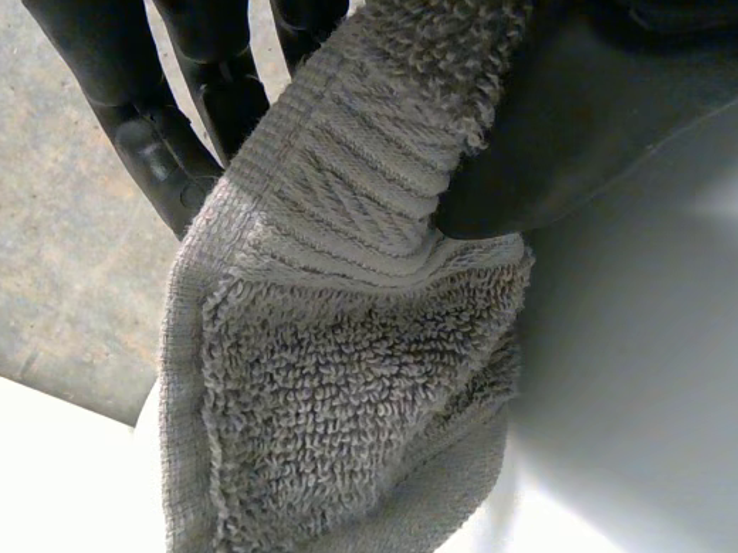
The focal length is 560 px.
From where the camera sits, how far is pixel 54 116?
1.999 ft

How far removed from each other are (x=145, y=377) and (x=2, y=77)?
1.217 feet

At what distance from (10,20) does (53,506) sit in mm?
487

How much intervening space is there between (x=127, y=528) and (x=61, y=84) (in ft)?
1.516

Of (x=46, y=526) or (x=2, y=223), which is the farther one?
(x=2, y=223)

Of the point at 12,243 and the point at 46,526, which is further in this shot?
the point at 12,243

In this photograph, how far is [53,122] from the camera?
0.610 meters

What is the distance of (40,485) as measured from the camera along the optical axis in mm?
499

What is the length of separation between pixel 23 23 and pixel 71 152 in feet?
0.450

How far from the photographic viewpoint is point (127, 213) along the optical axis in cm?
65.4

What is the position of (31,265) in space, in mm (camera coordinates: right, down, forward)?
(-380, -12, 631)

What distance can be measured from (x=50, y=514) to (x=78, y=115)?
0.409m

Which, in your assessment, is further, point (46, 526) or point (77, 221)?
point (77, 221)

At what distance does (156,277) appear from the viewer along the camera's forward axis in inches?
26.71

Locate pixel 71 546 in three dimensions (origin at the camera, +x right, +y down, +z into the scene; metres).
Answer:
(-0.238, 0.217, 0.450)

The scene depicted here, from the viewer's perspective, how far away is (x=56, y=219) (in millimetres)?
630

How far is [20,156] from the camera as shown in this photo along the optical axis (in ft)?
1.990

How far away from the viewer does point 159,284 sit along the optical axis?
2.229ft

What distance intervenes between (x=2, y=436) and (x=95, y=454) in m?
0.090

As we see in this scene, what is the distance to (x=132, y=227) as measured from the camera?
65.9 centimetres

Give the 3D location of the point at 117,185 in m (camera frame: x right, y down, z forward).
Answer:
(-0.290, -0.106, 0.644)
